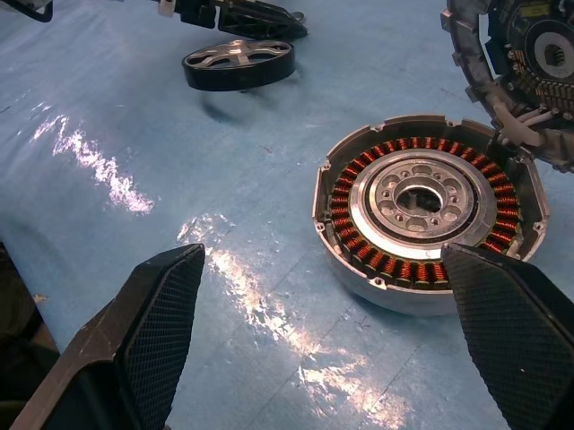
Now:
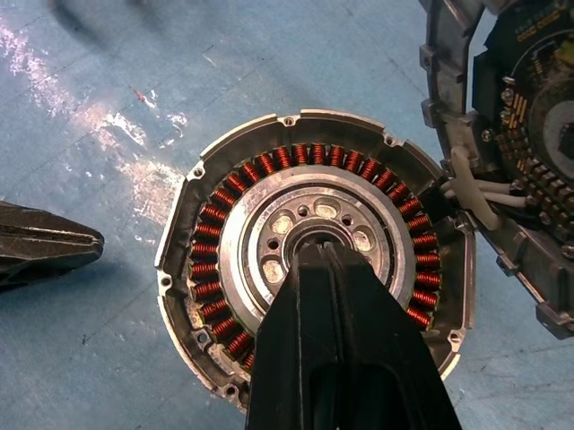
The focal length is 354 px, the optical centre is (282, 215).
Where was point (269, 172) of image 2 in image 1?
[372, 160]
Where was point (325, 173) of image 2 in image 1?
[411, 152]
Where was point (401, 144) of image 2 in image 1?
[460, 123]
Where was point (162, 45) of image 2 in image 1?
[277, 117]
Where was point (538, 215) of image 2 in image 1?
[562, 116]
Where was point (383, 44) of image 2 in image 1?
[432, 81]
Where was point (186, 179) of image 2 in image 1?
[321, 170]
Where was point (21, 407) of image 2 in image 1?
[223, 352]
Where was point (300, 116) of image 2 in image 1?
[385, 123]
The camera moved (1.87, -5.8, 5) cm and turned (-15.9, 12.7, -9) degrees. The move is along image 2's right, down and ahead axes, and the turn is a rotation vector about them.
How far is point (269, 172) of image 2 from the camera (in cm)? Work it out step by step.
Same point in image 1: (372, 160)
Lens distortion: small
With the camera's turn undone = (372, 160) rotated by (15.9, -12.7, 9) degrees = (311, 66)
Disparity in y = 66 - 172 = -106 px
Pixels from centre = 66 - 215 = -149 px
Depth = (focal length × move down - pixels from centre × move ahead) / disparity = (354 × (-5.8) - (-149) × 5) / (-106) = (-2053.2 - (-745)) / (-106) = -1308.2 / (-106) = 12.3 cm
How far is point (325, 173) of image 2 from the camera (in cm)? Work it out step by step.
Same point in image 1: (411, 152)
Lens distortion: small
With the camera's turn undone = (411, 152) rotated by (15.9, -12.7, 9) degrees = (350, 66)
Disparity in y = 66 - 173 = -107 px
Pixels from centre = 66 - 215 = -149 px
Depth = (focal length × move down - pixels from centre × move ahead) / disparity = (354 × (-5.8) - (-149) × 5) / (-107) = (-2053.2 - (-745)) / (-107) = -1308.2 / (-107) = 12.2 cm
